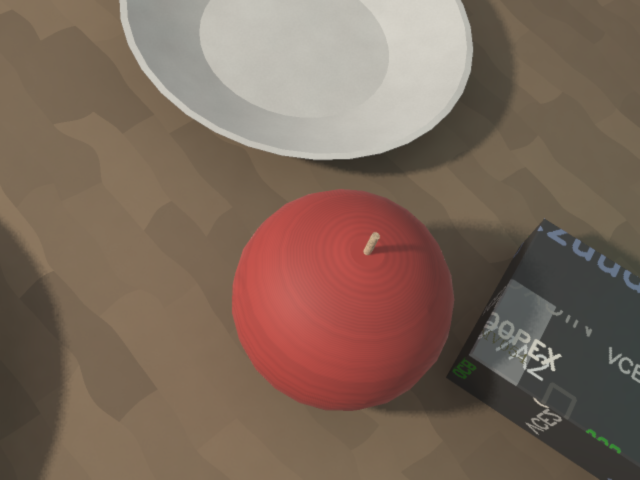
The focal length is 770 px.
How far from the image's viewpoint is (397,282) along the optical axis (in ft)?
0.791

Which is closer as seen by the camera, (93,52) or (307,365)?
(307,365)

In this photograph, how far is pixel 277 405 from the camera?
287 mm

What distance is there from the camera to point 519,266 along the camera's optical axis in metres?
0.306

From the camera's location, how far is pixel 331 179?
1.118ft

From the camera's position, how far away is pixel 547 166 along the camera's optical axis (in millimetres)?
369

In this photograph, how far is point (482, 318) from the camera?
31.0cm

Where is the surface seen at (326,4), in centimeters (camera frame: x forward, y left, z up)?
(38.7, -0.3, 11.8)

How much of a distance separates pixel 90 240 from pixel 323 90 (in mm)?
128

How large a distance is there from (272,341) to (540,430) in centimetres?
11.8

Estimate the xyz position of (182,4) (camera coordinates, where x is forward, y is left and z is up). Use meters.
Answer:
(0.361, 0.064, 0.110)

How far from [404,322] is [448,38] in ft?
0.600

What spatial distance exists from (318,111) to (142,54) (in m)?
0.081

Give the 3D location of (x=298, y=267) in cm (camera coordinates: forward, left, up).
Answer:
(24.1, 0.7, -0.9)

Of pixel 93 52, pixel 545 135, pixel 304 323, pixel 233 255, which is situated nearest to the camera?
pixel 304 323

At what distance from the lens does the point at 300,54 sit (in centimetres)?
36.7

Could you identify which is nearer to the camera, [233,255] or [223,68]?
[233,255]

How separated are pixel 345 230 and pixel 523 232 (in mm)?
131

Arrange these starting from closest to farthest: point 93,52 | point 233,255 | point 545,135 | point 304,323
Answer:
point 304,323 → point 233,255 → point 93,52 → point 545,135

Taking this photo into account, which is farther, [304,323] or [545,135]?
[545,135]

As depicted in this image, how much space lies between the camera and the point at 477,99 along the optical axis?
38.1 cm

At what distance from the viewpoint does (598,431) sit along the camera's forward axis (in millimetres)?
278

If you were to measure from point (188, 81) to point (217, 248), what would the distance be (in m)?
0.076
